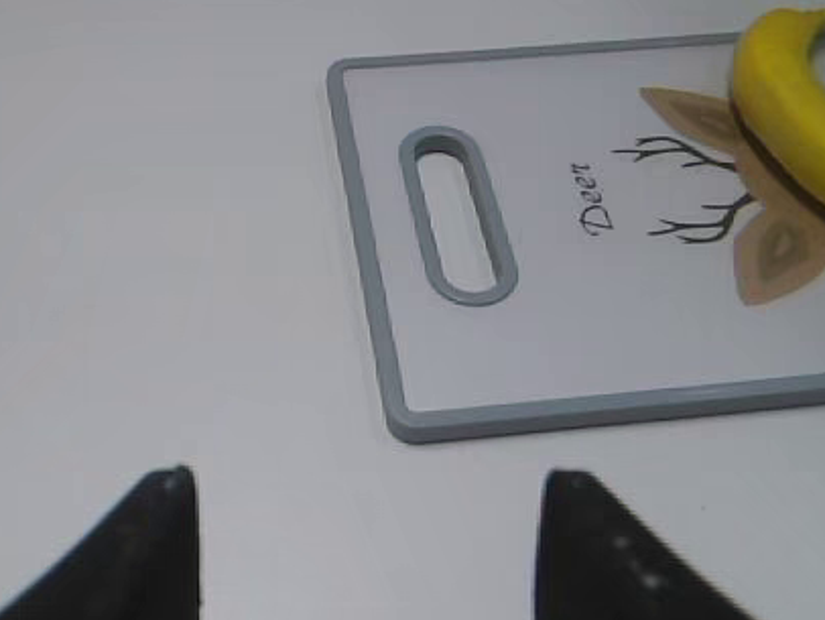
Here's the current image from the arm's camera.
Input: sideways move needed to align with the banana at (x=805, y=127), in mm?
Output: Best guess: 199 millimeters right.
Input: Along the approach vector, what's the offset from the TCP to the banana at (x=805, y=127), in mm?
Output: About 343 millimeters, forward only.
